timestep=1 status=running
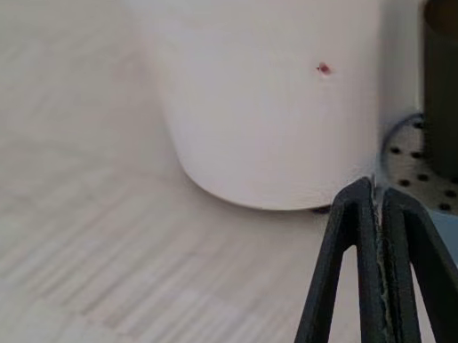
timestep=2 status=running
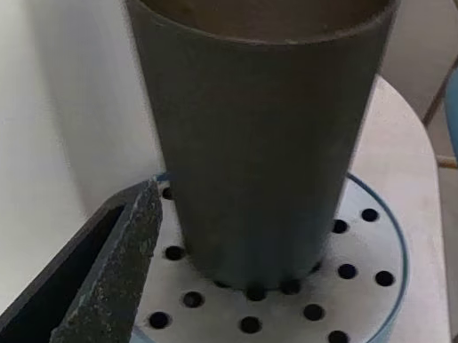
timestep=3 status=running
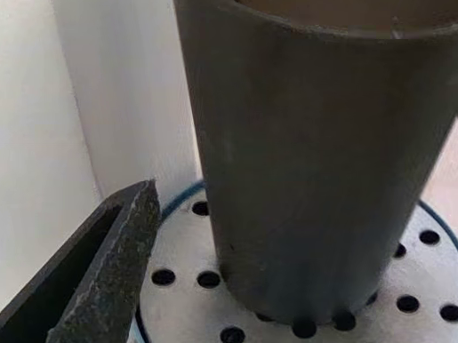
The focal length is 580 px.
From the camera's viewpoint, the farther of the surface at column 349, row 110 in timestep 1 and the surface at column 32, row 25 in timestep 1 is the surface at column 32, row 25 in timestep 1.
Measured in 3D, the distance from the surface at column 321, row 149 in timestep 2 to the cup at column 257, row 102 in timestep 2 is 28mm.
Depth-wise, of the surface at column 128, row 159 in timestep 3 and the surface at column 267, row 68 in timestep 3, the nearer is the surface at column 267, row 68 in timestep 3.
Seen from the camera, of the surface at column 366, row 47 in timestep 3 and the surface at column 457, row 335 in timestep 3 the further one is the surface at column 457, row 335 in timestep 3.
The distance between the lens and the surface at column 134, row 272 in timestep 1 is 441mm.
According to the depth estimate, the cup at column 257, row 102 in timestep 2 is 152mm from the camera.
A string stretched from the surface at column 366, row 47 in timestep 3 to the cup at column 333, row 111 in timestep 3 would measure 17mm.
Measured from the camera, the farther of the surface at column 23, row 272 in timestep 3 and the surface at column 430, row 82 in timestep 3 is the surface at column 23, row 272 in timestep 3.
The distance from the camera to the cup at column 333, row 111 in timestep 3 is 118mm.
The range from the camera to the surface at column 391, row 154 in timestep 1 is 413mm.
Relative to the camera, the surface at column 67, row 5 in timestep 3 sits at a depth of 133mm.
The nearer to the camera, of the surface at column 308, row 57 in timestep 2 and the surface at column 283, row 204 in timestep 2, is the surface at column 308, row 57 in timestep 2.
